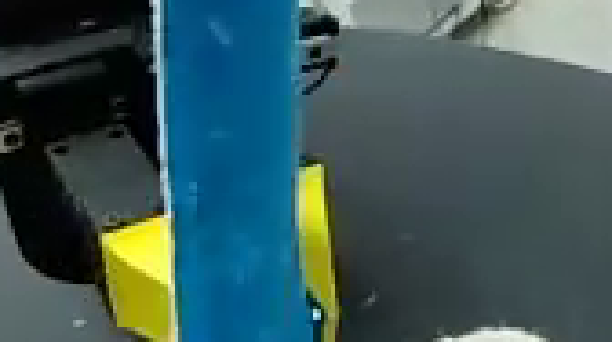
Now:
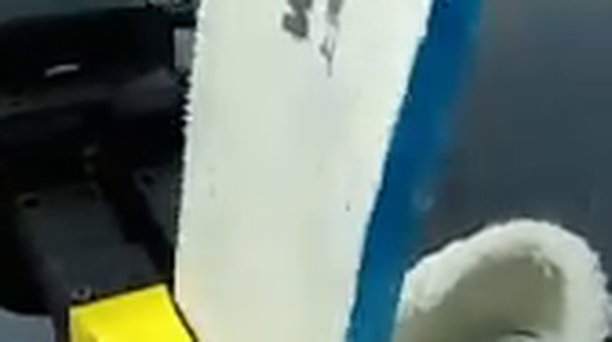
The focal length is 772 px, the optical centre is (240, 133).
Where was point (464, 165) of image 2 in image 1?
[457, 248]
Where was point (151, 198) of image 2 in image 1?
hidden
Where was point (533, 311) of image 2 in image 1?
out of view
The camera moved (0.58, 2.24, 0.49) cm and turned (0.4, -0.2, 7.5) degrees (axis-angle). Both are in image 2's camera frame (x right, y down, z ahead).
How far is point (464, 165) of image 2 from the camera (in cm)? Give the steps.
In image 1: (457, 248)
Lens distortion: too large to triangulate
Estimated depth ≈ 27.4 cm
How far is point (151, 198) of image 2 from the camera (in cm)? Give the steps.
In image 1: hidden, so can't triangulate
Estimated depth ≈ 17.9 cm
